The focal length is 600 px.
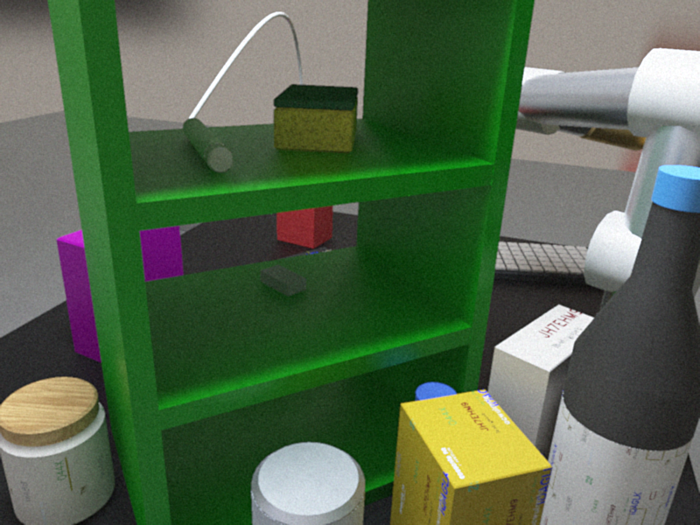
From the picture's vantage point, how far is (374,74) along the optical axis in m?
0.536

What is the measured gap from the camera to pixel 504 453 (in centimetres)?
34.2

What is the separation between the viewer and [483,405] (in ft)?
1.255

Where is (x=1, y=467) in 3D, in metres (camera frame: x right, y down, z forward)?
(-0.298, 0.175, 0.510)

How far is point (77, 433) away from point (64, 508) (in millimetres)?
61

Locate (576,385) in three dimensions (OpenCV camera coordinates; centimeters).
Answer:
(13.5, 7.4, 35.7)

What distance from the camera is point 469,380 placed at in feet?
1.611

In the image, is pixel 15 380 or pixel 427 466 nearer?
pixel 427 466

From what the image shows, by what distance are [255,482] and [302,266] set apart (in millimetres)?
253

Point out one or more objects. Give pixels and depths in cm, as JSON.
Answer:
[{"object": "jar", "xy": [56, 451], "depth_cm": 42.4}, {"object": "block", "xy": [283, 280], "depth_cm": 51.0}, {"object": "sponge", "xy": [316, 118], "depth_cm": 41.9}, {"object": "marker", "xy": [208, 145], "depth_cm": 37.1}]

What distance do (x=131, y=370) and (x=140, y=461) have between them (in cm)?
6.6

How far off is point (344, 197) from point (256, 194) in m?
0.057

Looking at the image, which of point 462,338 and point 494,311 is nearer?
point 462,338

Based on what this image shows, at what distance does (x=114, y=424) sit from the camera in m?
0.512

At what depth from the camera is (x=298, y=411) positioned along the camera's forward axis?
0.571 metres

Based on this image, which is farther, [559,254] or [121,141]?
[559,254]

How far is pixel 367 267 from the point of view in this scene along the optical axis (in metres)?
0.568

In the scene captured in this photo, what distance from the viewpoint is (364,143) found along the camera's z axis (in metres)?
0.464
